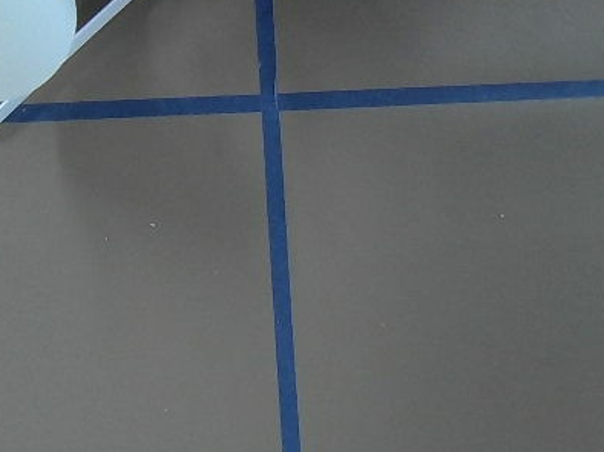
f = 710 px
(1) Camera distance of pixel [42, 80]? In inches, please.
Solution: 11.9in
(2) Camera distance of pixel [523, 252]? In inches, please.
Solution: 16.6in
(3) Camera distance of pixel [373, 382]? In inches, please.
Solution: 15.9in
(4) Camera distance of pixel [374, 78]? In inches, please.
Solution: 16.5in
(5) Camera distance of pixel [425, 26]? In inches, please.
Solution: 16.8in
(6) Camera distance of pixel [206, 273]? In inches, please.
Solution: 15.6in
